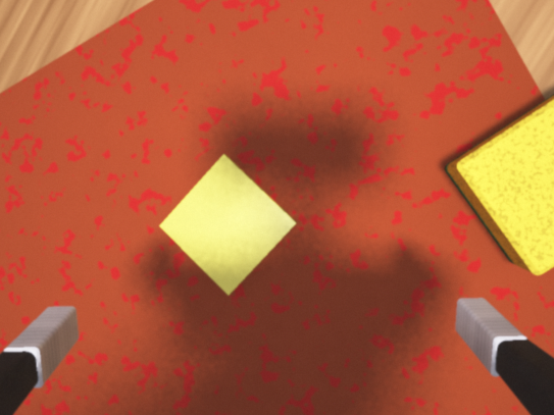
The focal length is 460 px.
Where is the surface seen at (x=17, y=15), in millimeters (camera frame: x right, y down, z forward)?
(-152, -113, 266)

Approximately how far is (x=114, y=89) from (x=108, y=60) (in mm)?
17

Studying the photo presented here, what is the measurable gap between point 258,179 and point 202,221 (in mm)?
37

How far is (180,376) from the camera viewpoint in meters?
0.254

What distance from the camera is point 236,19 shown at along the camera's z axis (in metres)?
0.240

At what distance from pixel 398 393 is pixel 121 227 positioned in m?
0.168

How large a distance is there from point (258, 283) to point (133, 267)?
7.1 cm

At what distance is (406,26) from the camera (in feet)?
0.739

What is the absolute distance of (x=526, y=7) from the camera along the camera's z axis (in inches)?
8.58

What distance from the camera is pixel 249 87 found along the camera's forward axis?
0.241m

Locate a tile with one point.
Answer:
(228, 223)

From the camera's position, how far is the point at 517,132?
0.189 m

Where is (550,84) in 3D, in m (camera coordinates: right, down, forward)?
(0.131, -0.059, 0.218)

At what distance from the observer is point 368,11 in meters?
0.228

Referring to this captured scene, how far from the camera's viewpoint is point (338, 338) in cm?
23.8
